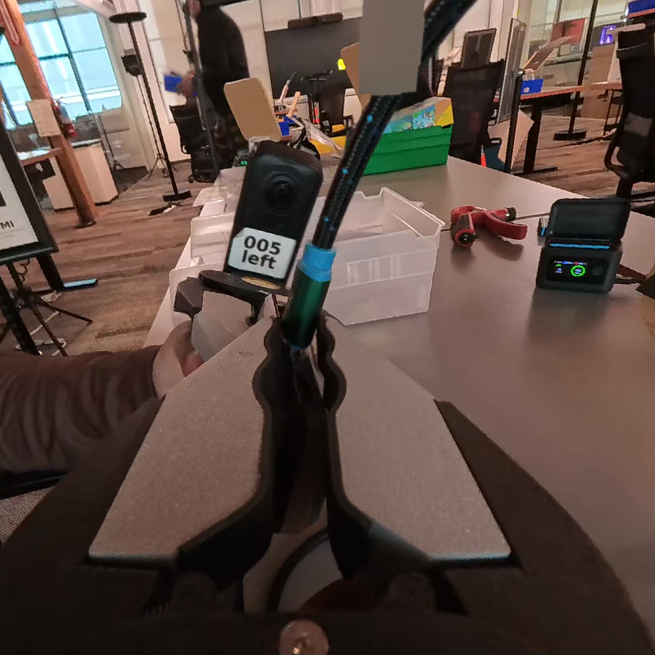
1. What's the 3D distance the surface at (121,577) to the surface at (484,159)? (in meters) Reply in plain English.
The distance is about 3.79 m.
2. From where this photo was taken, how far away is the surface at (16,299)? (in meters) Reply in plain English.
2.02 m, roughly.
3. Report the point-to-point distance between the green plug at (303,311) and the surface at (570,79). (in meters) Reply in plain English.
That's roughly 6.60 m.
